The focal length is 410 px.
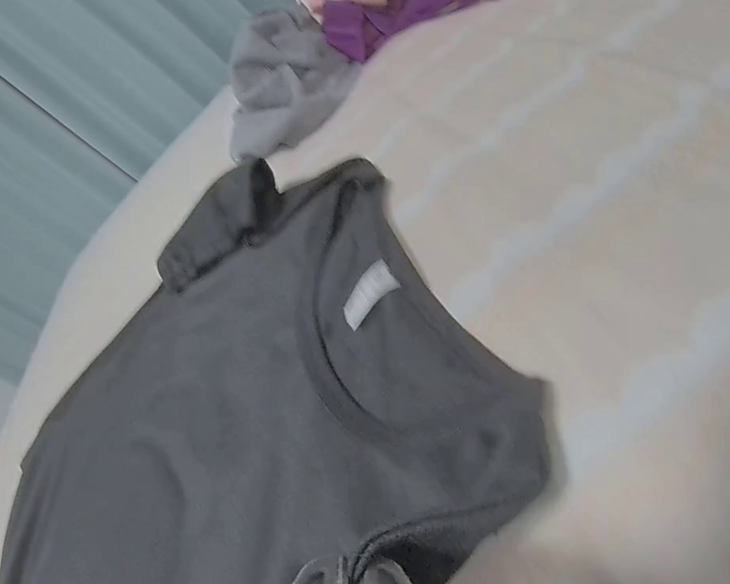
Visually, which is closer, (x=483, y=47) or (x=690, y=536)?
(x=690, y=536)

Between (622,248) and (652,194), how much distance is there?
29 millimetres

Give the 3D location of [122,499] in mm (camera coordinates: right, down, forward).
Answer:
(-163, 135, 225)

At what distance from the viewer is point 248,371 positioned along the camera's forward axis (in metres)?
0.23

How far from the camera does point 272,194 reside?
315 millimetres

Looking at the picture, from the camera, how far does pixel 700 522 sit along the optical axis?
0.251 feet

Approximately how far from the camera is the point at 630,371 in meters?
0.11

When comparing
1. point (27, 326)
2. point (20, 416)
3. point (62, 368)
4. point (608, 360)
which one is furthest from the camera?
point (27, 326)

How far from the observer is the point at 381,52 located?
42.5 centimetres

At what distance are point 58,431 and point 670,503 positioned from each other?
0.55 meters

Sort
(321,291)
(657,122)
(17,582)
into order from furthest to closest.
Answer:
(17,582) → (321,291) → (657,122)

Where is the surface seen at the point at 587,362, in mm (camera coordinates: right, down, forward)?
(72, 21, 121)

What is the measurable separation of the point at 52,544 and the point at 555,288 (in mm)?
434

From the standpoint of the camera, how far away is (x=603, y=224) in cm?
14.6

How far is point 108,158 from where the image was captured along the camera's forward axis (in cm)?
144.2

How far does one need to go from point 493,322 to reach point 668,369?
2.53 inches

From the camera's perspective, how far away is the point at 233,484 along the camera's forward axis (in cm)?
17.5

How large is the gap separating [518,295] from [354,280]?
9.0 centimetres

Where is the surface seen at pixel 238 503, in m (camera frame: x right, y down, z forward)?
(-0.057, 0.096, 0.166)

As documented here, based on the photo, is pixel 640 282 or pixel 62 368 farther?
pixel 62 368

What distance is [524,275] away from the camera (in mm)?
156

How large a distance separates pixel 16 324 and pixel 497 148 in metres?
2.46

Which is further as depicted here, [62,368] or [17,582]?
[62,368]
